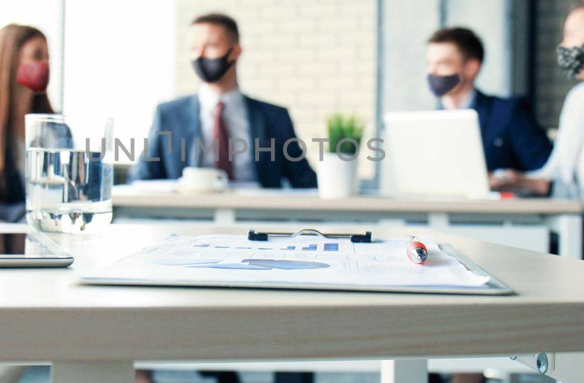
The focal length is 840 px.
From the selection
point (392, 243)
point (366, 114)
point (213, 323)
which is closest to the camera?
point (213, 323)

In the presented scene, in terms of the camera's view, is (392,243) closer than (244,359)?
No

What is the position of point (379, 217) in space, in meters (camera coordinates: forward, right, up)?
(2.36, 0.24, -0.07)

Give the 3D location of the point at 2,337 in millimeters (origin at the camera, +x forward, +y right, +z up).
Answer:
(454, -158, -80)

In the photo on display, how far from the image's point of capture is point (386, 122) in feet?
8.16

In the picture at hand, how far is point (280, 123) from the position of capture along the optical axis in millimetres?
3288

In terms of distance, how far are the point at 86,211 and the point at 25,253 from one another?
9.5 inches

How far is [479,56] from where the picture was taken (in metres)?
3.33

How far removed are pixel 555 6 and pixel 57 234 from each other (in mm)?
4526

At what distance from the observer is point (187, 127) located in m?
3.18

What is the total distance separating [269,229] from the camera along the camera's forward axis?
3.46 ft

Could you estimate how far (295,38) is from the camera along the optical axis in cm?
541

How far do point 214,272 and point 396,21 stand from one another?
4293 mm

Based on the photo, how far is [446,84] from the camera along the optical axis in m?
3.31

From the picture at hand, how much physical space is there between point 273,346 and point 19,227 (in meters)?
0.65

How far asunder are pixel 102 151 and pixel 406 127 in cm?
163

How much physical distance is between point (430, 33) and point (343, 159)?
2460mm

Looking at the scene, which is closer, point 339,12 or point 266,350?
point 266,350

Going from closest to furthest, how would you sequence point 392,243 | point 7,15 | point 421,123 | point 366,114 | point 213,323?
point 213,323
point 392,243
point 421,123
point 7,15
point 366,114

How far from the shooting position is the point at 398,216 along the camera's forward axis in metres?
2.33

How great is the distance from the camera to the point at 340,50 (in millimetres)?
5326

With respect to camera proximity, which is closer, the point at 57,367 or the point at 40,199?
the point at 57,367

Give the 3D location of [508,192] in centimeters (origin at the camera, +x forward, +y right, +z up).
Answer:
(250, 63, 0)
